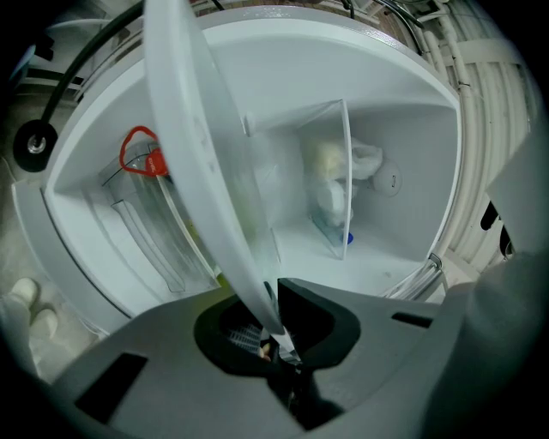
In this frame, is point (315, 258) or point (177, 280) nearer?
point (177, 280)

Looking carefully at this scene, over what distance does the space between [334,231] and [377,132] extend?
0.356 meters

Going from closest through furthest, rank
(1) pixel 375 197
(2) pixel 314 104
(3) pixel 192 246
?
(2) pixel 314 104, (3) pixel 192 246, (1) pixel 375 197

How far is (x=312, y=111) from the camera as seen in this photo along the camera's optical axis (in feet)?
0.827

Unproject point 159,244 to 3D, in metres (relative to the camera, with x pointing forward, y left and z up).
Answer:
(0.241, 0.269, -0.063)

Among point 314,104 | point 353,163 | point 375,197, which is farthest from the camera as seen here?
point 375,197

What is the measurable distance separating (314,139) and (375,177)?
0.805 feet

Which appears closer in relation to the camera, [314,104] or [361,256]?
[314,104]

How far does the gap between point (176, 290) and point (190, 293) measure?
0.142 ft

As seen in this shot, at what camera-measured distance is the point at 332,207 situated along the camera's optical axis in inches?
14.68

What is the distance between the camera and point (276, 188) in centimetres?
52.6

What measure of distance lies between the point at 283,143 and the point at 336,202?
298 mm

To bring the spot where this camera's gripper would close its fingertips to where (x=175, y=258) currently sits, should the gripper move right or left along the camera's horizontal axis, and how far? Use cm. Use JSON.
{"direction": "left", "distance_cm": 24.3}

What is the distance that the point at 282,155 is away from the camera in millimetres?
473

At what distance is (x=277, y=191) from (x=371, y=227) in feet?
1.340

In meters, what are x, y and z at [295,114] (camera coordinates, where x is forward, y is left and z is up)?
(0.270, -0.053, 0.258)

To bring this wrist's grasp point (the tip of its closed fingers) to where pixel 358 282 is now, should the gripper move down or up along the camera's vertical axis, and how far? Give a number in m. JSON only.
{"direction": "down", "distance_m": 0.117}

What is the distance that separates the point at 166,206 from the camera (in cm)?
20.9

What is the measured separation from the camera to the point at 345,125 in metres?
0.204

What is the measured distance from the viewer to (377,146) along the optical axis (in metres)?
0.321

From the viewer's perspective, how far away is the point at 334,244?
0.413 metres

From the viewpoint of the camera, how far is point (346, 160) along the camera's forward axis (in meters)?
0.239

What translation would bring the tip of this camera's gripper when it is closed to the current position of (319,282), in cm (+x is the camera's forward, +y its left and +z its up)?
(21.1, -11.5, -12.3)

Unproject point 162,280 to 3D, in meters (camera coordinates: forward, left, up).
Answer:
(0.266, 0.303, -0.170)

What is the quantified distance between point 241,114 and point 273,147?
10.36 inches

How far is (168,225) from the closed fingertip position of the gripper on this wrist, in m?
0.250

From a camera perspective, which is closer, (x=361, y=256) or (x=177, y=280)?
(x=177, y=280)
